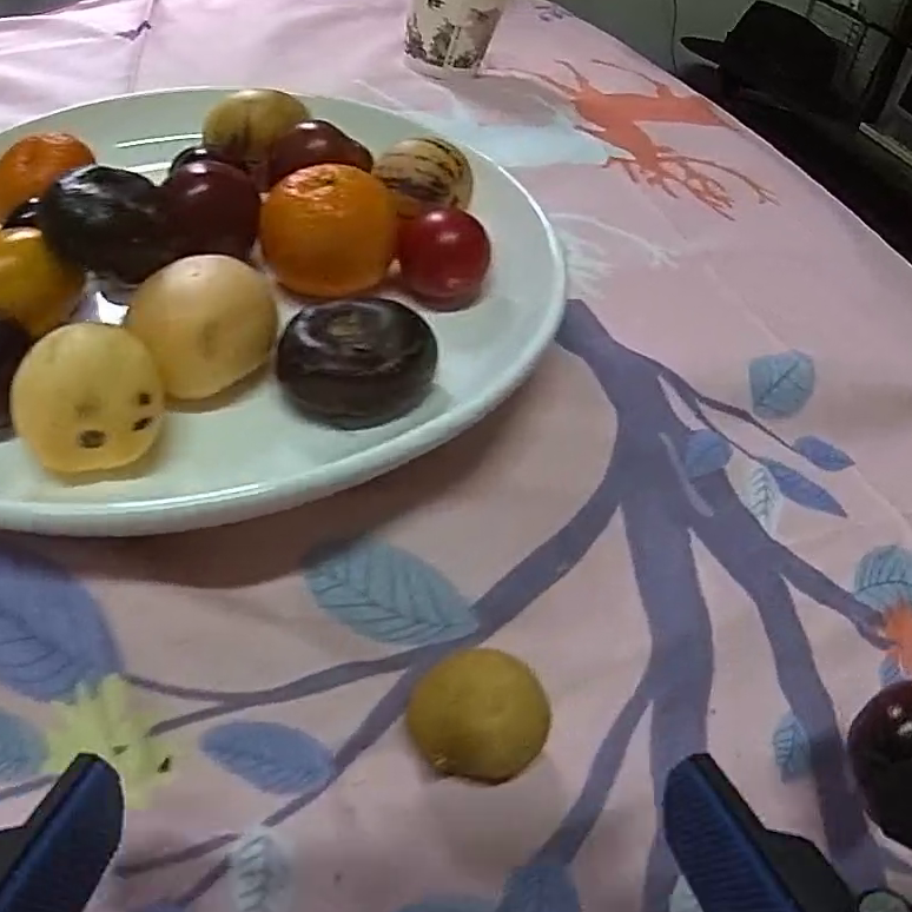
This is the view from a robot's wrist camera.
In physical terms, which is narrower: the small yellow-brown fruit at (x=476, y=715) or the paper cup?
small yellow-brown fruit
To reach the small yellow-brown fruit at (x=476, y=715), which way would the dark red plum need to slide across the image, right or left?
left
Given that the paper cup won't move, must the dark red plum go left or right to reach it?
left
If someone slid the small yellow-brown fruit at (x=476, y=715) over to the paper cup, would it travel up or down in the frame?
up
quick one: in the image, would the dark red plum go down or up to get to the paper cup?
up
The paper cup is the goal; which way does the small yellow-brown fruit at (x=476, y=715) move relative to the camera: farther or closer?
farther
